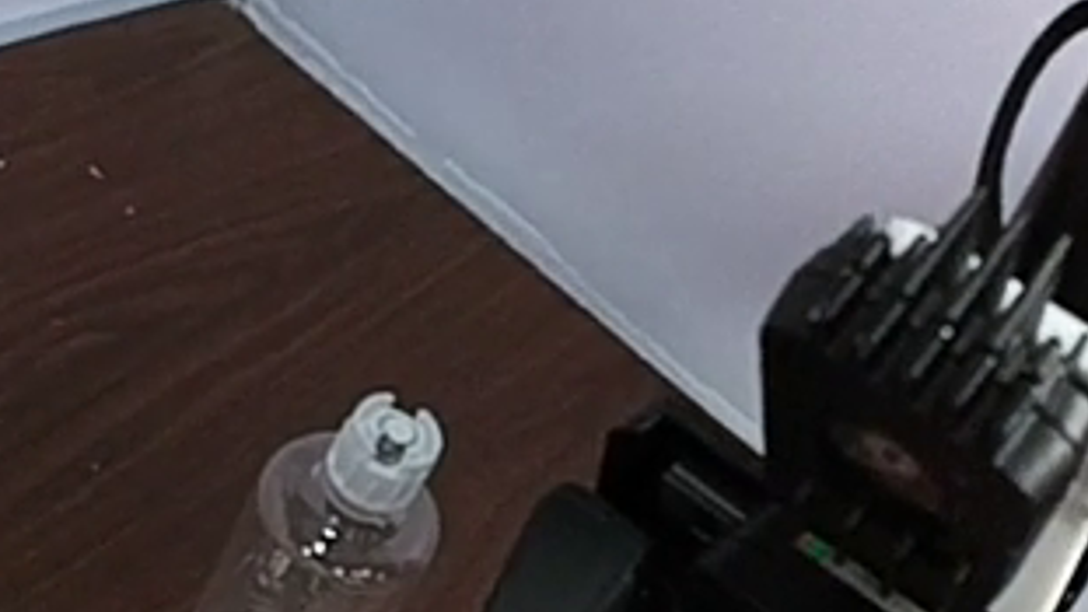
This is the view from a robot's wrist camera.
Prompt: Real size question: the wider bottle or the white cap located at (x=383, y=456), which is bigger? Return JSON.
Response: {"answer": "wider bottle"}

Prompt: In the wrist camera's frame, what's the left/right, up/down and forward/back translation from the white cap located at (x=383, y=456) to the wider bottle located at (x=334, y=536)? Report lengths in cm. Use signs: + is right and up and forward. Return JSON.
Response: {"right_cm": -2, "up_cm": -3, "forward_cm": 1}

